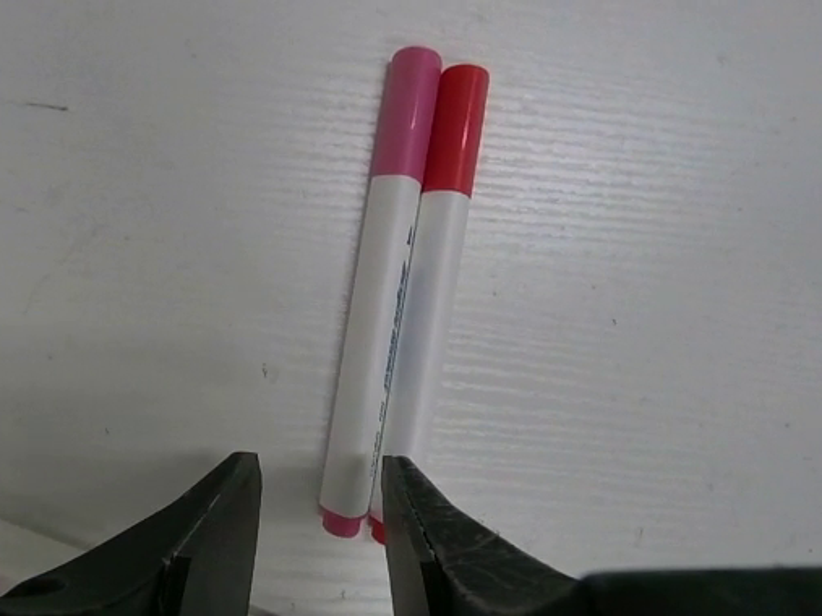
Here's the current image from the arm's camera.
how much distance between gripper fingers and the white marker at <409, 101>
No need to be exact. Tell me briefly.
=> 9 centimeters, roughly.
